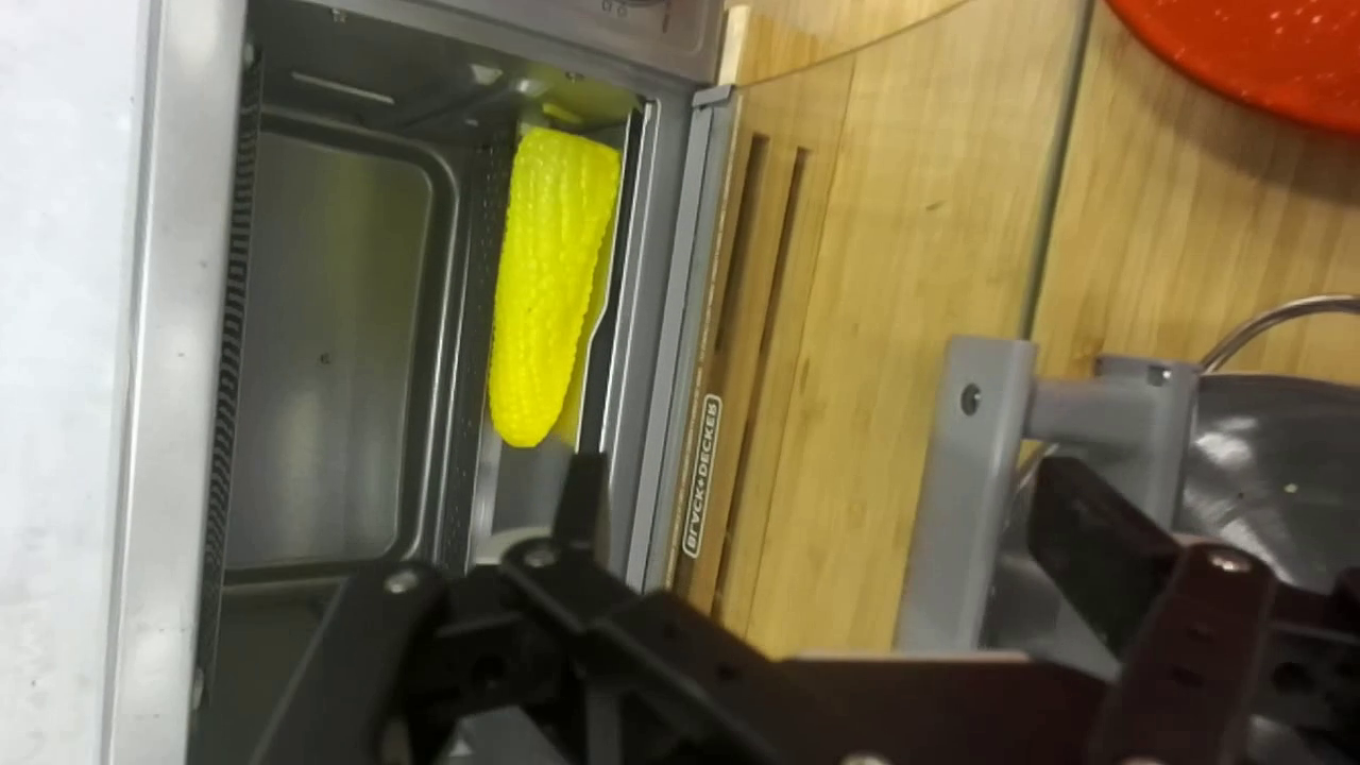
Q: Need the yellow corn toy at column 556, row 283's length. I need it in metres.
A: I'd put the yellow corn toy at column 556, row 283 at 0.158 metres.
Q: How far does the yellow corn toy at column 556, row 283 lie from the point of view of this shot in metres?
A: I'd estimate 0.364 metres.
